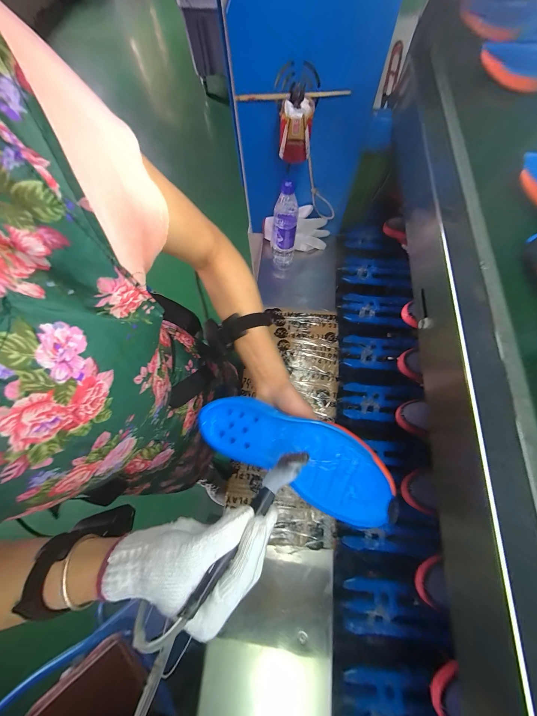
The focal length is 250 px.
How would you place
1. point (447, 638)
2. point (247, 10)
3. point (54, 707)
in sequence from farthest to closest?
point (54, 707) → point (247, 10) → point (447, 638)

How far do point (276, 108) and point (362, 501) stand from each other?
727 mm

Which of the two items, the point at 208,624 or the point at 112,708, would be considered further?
the point at 112,708

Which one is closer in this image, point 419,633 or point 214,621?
point 214,621

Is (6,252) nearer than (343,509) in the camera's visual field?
Yes

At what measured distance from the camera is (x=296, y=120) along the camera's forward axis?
1.573 feet

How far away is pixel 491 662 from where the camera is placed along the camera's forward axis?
376mm

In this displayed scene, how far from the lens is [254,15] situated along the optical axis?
62.6cm

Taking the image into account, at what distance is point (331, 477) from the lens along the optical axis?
0.301 metres

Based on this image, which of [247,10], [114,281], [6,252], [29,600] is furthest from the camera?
[247,10]

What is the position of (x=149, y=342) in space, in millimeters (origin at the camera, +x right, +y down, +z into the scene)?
(-108, -14, 227)

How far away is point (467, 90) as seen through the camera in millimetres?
499

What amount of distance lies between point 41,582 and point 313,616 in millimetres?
497

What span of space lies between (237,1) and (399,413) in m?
1.079

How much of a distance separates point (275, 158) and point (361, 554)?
1076mm

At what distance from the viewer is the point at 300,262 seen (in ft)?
2.615

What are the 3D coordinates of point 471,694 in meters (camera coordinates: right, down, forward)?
(0.305, 0.504, 0.374)

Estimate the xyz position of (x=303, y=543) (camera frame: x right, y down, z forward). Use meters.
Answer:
(0.073, 0.388, 0.523)

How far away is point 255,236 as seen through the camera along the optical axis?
0.821 m

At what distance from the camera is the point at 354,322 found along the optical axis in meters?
0.731

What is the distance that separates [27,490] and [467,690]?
0.657 metres

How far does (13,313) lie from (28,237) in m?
0.041

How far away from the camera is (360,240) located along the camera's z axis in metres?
0.830
